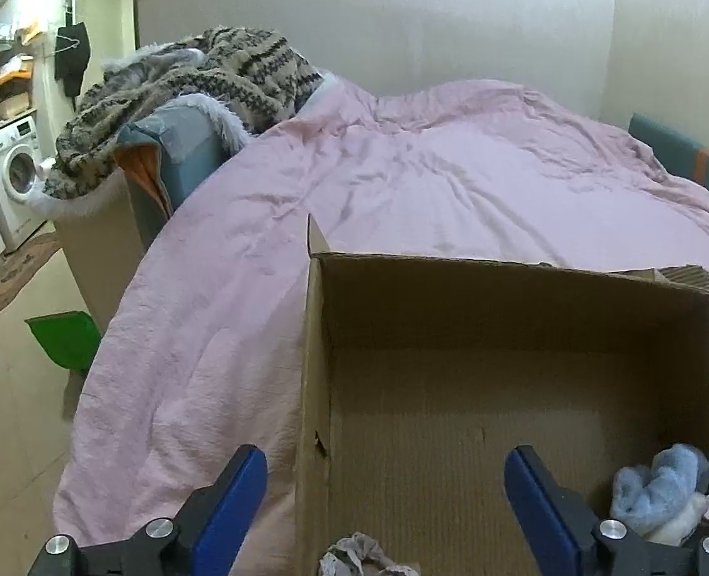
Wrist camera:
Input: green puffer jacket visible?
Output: no
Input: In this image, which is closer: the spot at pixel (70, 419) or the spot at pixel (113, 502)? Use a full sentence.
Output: Comparing the spot at pixel (70, 419) and the spot at pixel (113, 502), the smaller distance from the camera belongs to the spot at pixel (113, 502).
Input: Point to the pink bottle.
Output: I don't see any pink bottle in this image.
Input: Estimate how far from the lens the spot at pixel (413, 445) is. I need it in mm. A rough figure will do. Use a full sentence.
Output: Looking through the camera, the spot at pixel (413, 445) is about 241 mm away.
